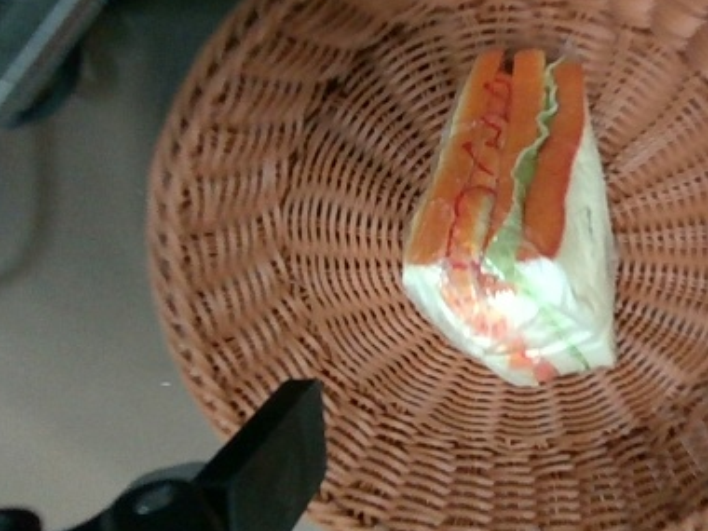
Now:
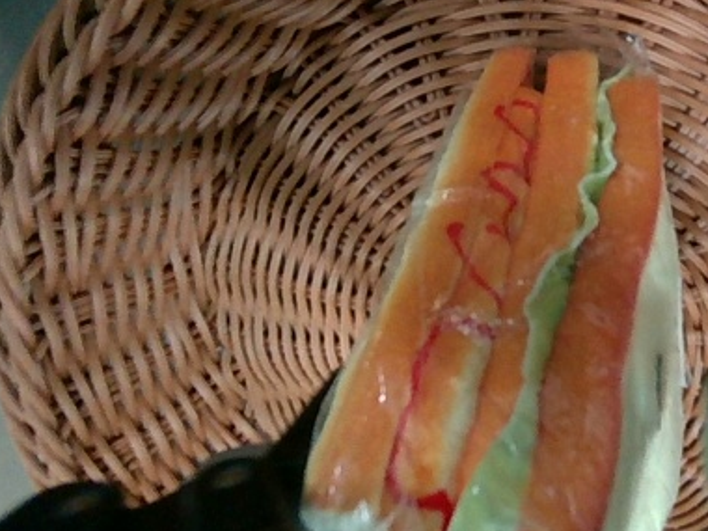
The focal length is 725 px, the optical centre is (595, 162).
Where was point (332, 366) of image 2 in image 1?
[376, 282]
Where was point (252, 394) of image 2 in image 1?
[316, 313]
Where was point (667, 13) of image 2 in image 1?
[587, 24]
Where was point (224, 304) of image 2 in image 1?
[296, 248]
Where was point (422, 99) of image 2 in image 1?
[432, 89]
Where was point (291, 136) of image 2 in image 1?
[344, 122]
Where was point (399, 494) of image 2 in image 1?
[453, 261]
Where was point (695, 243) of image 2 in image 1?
[616, 171]
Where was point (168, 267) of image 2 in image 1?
[260, 219]
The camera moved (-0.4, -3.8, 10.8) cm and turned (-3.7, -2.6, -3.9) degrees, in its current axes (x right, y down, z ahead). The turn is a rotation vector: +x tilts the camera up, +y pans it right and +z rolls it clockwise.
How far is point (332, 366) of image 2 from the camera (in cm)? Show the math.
In image 1: (376, 282)
Lens distortion: small
Corrected for the turn = (376, 282) rotated by (3.7, 2.6, 3.9) degrees = (407, 219)
Disparity in y = 219 - 366 = -147 px
Pixels from centre = 219 - 162 = 57 px
Depth = (focal length * move down - pixels from centre * move ahead) / disparity = (725 * (-3.8) - 57 * 10.8) / (-147) = (-2755 - 615.6) / (-147) = -3370.6 / (-147) = 22.9 cm
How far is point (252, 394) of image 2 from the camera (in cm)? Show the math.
In image 1: (316, 313)
Lens distortion: small
Corrected for the turn = (316, 313) rotated by (3.7, 2.6, 3.9) degrees = (348, 245)
Disparity in y = 245 - 394 = -149 px
Pixels from centre = 245 - 162 = 83 px
Depth = (focal length * move down - pixels from centre * move ahead) / disparity = (725 * (-3.8) - 83 * 10.8) / (-149) = (-2755 - 896.4) / (-149) = -3651.4 / (-149) = 24.5 cm
